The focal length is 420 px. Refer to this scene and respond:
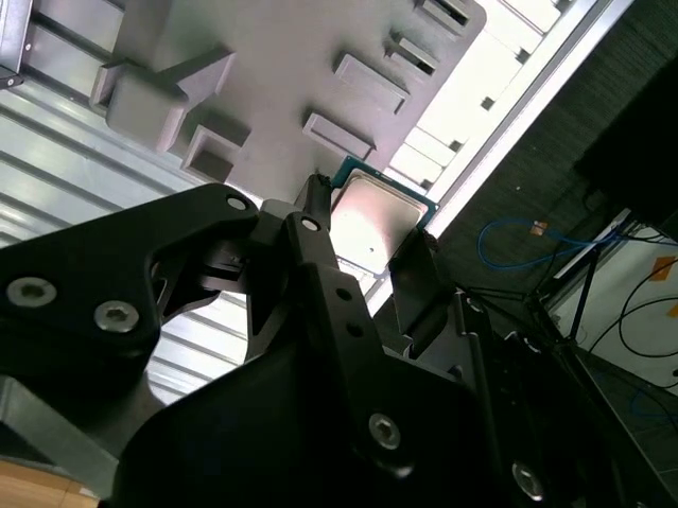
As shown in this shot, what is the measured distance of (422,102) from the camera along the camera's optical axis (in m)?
0.319

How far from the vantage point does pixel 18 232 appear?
0.381 meters

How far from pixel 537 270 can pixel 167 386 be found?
4.255 ft

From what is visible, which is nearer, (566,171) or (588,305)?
(566,171)

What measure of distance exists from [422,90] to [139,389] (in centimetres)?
30.1

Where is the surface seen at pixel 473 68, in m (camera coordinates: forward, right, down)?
(0.313, 0.101, -0.140)

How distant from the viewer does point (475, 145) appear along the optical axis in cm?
34.5

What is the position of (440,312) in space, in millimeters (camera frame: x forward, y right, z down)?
(123, 30, 17)

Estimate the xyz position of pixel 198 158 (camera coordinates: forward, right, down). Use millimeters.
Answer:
(318, -106, -73)

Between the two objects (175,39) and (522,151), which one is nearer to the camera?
(175,39)

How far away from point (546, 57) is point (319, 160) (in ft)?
0.616

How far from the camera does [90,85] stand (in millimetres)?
315

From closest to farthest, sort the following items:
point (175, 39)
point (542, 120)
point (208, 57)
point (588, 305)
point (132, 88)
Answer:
point (132, 88) < point (208, 57) < point (175, 39) < point (542, 120) < point (588, 305)

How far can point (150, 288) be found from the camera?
0.073 m

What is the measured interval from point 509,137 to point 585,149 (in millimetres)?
1069

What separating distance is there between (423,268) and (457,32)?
0.210 metres

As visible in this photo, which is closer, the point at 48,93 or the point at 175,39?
the point at 175,39

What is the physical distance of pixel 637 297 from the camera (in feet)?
4.366

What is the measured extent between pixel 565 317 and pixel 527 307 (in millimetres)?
121

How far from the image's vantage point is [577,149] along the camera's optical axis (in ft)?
3.982

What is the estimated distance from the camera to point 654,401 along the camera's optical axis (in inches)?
68.37

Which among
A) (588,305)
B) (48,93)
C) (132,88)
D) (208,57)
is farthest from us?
(588,305)

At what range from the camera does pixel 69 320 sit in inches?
2.40
